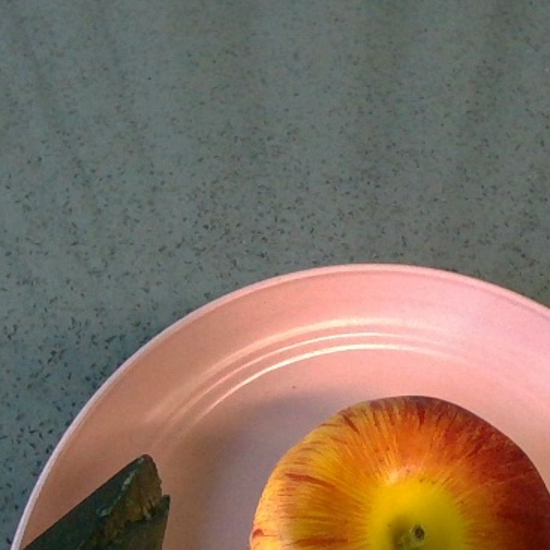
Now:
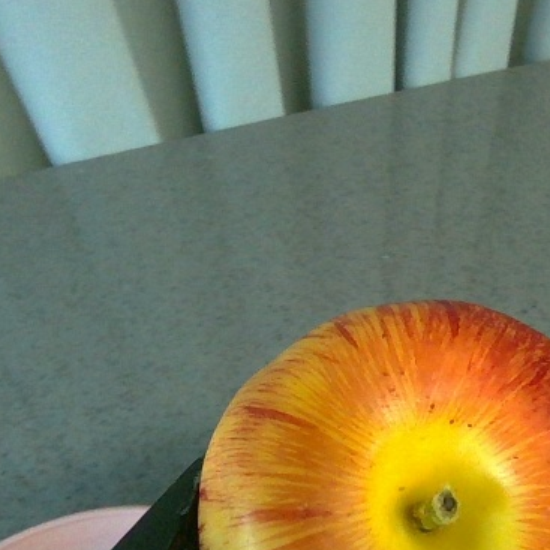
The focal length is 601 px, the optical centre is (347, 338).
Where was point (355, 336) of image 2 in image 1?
moved
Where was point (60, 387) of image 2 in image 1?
[295, 151]
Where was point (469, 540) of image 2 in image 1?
moved
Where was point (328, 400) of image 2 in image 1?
moved
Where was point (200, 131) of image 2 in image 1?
out of view
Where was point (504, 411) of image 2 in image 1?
moved
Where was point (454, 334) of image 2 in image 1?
moved
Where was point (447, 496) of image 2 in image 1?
moved
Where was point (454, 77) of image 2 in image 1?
out of view
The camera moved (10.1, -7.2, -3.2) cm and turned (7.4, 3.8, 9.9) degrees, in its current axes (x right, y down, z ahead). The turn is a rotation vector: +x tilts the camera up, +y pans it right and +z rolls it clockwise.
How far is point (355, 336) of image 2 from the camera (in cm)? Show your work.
Match in image 1: it moved, so can't triangulate
Depth ≈ 8.5 cm
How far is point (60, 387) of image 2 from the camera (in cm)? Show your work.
Match in image 1: (295, 151)
Lens distortion: small
Corrected for the turn = (295, 151) rotated by (-7.4, -3.8, -9.9) degrees = (233, 246)
Parallax in x = 233 - 60 = 173 px
Pixels from centre = 233 - 347 = -114 px
Depth = (focal length · move right - pixels from centre · move ahead) / parallax = (601 · 10.1 - (-114) · (-3.2)) / 173 = (6070.1 - 364.8) / 173 = 5705.3 / 173 = 33.0 cm
